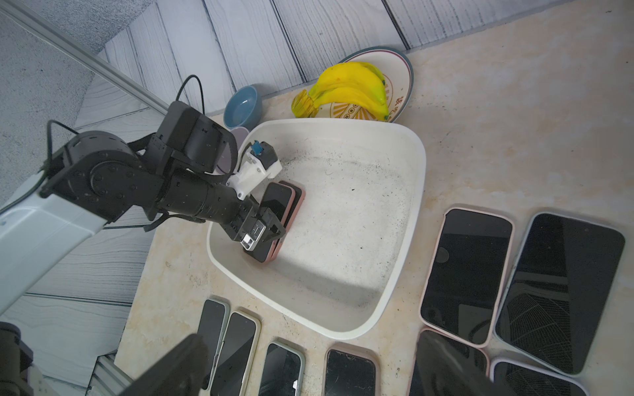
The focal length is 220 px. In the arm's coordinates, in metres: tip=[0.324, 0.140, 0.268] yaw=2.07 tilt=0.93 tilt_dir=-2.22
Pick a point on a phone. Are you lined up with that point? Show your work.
Phone: at (467, 268)
Spot straight below the gripper: (403, 308)
Offset right in the image ~ 0.082 m
Offset up in the image ~ 0.045 m
Image right, in the arm's axes = (cos(yaw), sin(yaw)) = (cos(2.07), sin(2.07)) = (-0.479, 0.878)
Image up, in the arm's axes = (-sin(yaw), cos(yaw)) = (-0.878, -0.479)
Move = offset right * image right + offset up * image up = 0.082 * (-0.479, 0.878) + 0.045 * (-0.878, -0.479) = (-0.079, 0.050) m
New position = tip + move = (0.324, 0.140) + (-0.079, 0.050) = (0.245, 0.190) m
Distance to move = sqrt((-0.079)**2 + 0.050**2) = 0.093 m
Lined up (within 0.02 m)? 0.093 >= 0.02, so no
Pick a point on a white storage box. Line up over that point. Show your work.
White storage box: at (355, 162)
Spot straight below the gripper: (403, 308)
Offset right in the image ~ -0.052 m
Offset up in the image ~ 0.224 m
Image right, in the arm's axes = (cos(yaw), sin(yaw)) = (cos(2.07), sin(2.07)) = (-0.479, 0.878)
Image up, in the arm's axes = (-sin(yaw), cos(yaw)) = (-0.878, -0.479)
Move = offset right * image right + offset up * image up = -0.052 * (-0.479, 0.878) + 0.224 * (-0.878, -0.479) = (-0.172, -0.153) m
New position = tip + move = (0.324, 0.140) + (-0.172, -0.153) = (0.152, -0.013) m
Distance to move = sqrt((-0.172)**2 + (-0.153)**2) = 0.230 m
Lined up before the move (within 0.02 m)? 0.230 >= 0.02, so no
